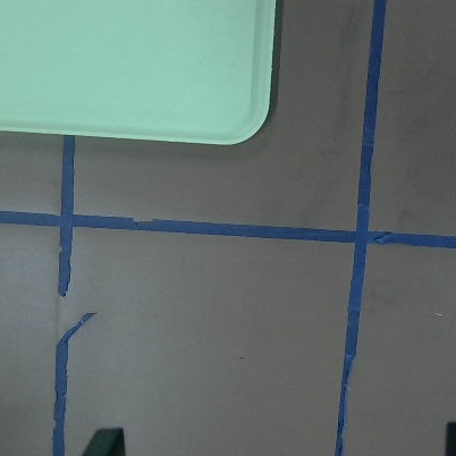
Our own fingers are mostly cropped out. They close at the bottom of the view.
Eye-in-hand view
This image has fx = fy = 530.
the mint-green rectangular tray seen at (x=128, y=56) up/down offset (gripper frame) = 0.18 m up
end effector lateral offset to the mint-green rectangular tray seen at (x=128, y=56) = 0.10 m left
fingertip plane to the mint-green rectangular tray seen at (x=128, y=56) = 0.27 m
